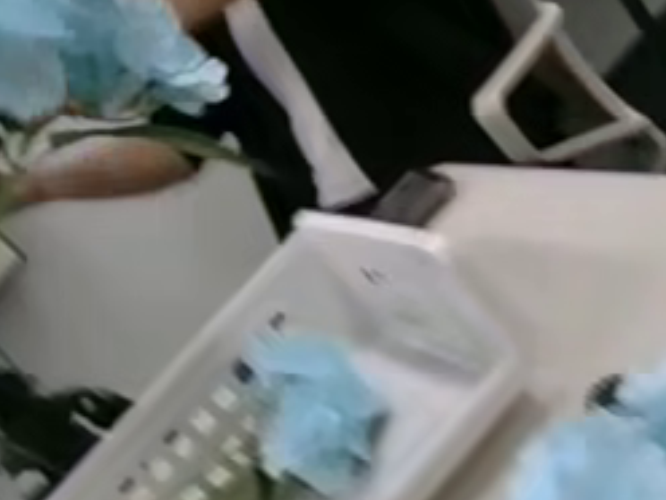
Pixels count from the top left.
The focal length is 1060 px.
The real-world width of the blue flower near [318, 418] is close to 8.6 centimetres.
